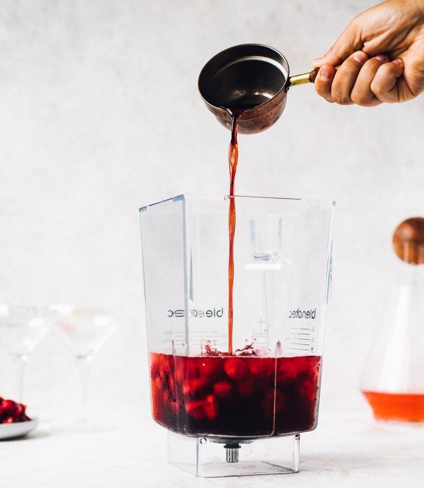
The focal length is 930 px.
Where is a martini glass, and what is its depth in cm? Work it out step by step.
Location: (82, 346)
Opposite edges: (79, 308), (87, 430)
Size in pixels = √((87 − 79)² + (430 − 308)²) = 122 px
Real size ≈ 14.2 cm
Distance from the camera = focal length × real size ÷ size in pixels = 930 × 14.2 ÷ 122 = 108.2 cm
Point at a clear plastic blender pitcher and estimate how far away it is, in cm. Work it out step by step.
Location: (263, 337)
Opposite edges: (234, 474), (238, 197)
Size in pixels = √((238 − 234)² + (474 − 197)²) = 277 px
Real size ≈ 23.4 cm
Distance from the camera = focal length × real size ÷ size in pixels = 930 × 23.4 ÷ 277 = 78.6 cm
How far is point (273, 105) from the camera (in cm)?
87.4
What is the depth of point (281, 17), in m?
1.244
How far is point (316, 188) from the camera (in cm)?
124.5
